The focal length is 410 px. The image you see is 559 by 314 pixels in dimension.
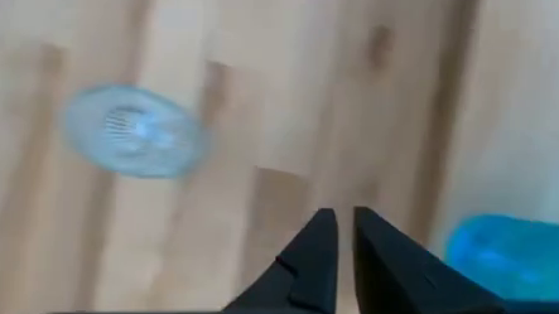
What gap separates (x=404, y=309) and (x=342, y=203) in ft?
0.767

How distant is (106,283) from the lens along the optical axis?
0.279 metres

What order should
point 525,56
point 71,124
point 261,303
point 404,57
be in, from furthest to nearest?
point 404,57
point 525,56
point 71,124
point 261,303

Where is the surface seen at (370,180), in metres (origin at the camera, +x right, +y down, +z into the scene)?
(0.066, 0.017, 0.293)

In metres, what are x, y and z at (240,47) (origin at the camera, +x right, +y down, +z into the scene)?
(-0.026, -0.074, 0.278)

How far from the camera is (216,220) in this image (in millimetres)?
284

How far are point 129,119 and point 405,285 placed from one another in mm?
170

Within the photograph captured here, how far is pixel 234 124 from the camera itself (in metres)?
0.281

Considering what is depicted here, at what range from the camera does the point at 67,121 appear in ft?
0.668

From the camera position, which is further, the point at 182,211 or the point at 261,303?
the point at 182,211

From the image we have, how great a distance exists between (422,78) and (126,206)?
22.3cm

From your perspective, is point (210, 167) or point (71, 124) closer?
point (71, 124)

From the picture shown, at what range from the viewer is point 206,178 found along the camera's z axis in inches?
11.07

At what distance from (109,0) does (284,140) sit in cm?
14.4

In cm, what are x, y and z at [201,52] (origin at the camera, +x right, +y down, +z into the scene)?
(-5.1, -6.9, 27.6)

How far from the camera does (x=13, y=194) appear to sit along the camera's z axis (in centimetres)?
26.9

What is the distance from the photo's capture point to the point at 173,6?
0.272 meters

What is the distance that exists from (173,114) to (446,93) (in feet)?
0.645

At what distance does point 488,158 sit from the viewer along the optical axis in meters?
0.255

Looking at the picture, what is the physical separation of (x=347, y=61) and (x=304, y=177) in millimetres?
87

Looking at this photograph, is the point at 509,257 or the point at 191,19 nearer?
the point at 509,257

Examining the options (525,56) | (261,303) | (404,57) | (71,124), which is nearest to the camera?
(261,303)

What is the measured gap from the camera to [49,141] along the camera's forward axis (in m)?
0.269
